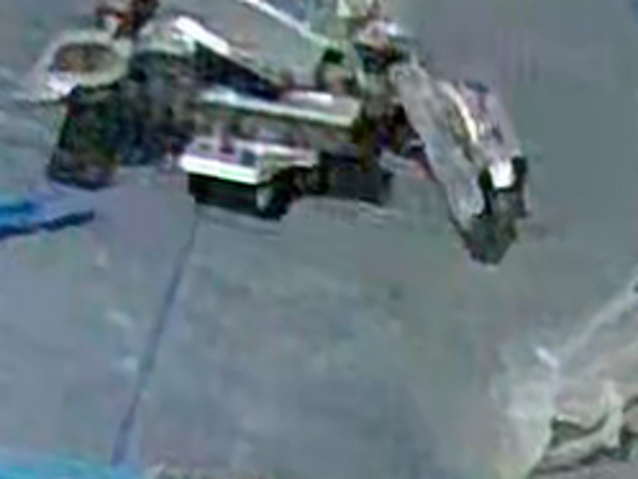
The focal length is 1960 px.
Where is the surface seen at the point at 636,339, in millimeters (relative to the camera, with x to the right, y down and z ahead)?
(103, 32, 632)

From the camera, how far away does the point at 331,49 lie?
2.188ft

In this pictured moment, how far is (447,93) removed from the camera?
2.205ft

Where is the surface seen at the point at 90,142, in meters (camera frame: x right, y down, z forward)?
(-0.076, -0.033, 0.664)

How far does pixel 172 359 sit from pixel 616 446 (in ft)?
0.470

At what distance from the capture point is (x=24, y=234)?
659mm

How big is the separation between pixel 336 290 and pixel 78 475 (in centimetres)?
13.0

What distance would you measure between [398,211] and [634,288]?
8.3 cm

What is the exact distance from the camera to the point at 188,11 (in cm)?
66.5

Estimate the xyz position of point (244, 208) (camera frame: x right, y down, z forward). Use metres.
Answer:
(-0.025, -0.010, 0.662)

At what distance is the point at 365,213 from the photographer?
0.658m

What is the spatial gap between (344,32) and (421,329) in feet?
0.360

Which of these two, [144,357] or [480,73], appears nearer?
[144,357]

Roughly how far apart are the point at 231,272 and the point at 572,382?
117mm

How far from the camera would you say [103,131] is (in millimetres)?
664

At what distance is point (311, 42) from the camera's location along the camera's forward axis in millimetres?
665

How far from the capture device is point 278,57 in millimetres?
663

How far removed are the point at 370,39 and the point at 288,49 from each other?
3.2 centimetres

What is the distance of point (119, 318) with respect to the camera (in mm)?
643
